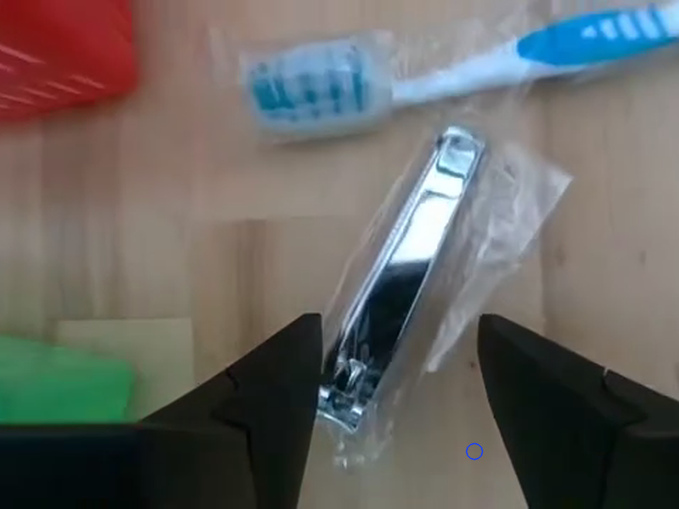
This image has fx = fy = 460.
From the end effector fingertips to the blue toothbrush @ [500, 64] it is 7.2 cm.
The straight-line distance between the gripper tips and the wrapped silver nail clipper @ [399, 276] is 1.5 cm.
